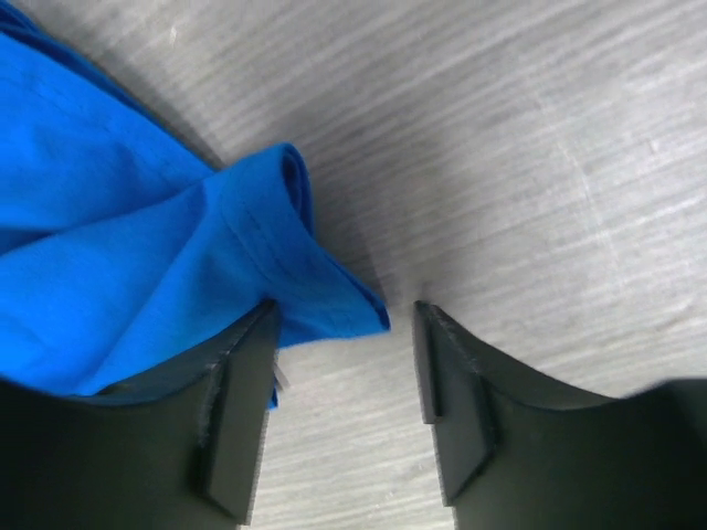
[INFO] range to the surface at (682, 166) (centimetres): 12
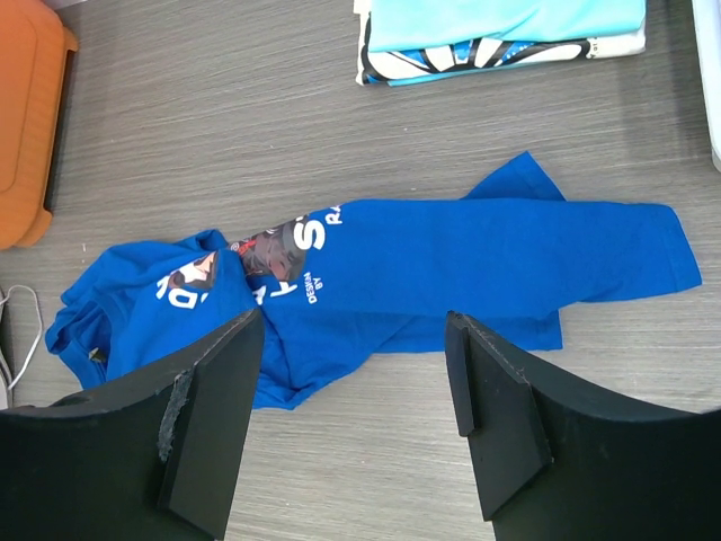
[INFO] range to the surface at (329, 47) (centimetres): 49
